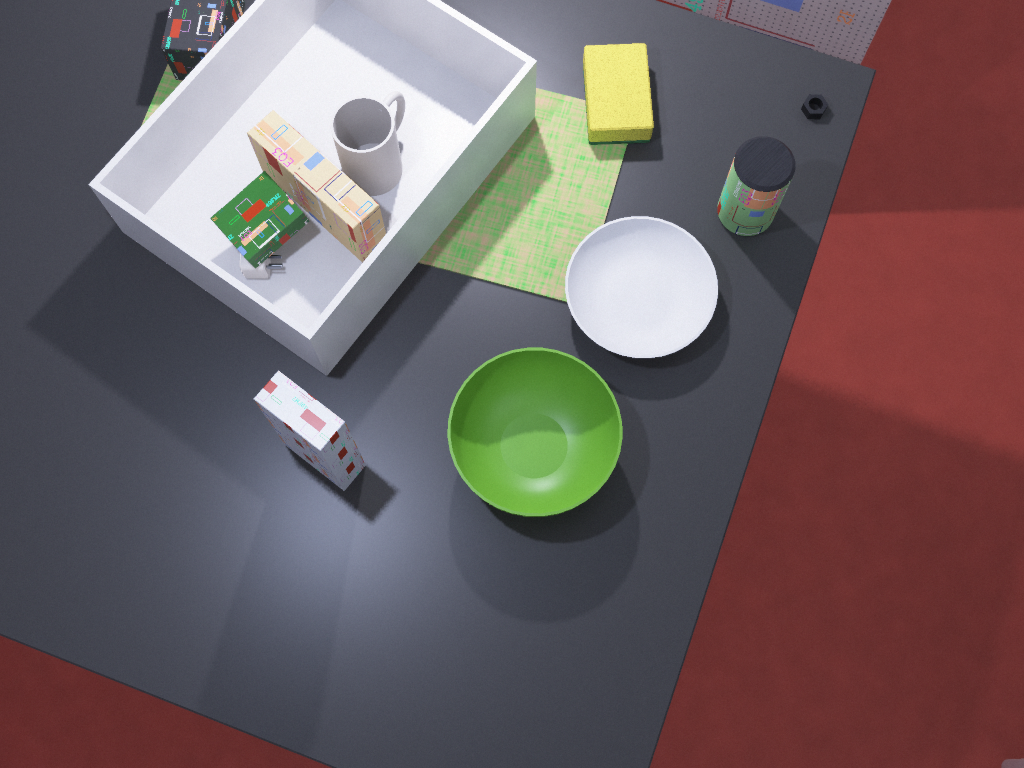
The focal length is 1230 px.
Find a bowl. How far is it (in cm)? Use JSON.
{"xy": [641, 287], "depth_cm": 139.4}
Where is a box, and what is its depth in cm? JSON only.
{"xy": [311, 430], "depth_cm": 117.1}
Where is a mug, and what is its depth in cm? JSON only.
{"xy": [368, 132], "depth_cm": 142.2}
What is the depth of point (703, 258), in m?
1.38
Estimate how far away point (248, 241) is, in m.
1.34
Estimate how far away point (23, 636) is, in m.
1.28
